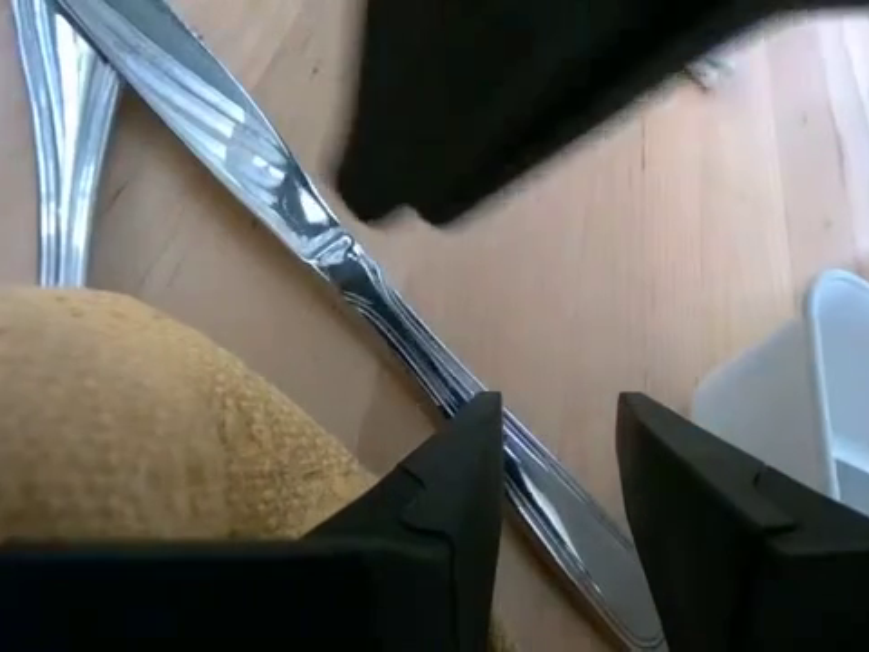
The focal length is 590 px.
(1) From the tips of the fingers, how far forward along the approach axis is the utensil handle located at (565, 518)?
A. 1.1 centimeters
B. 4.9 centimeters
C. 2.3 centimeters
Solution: A
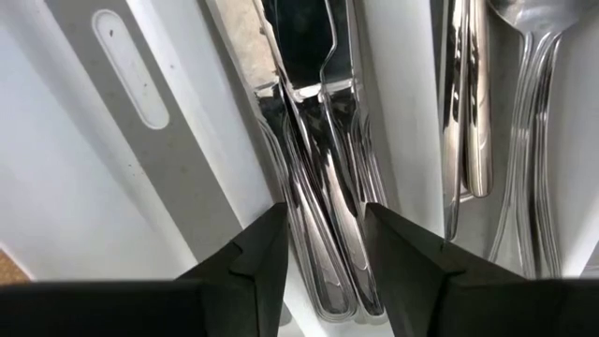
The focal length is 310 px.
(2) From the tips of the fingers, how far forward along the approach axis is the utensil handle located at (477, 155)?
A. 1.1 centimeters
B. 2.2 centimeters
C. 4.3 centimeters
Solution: A
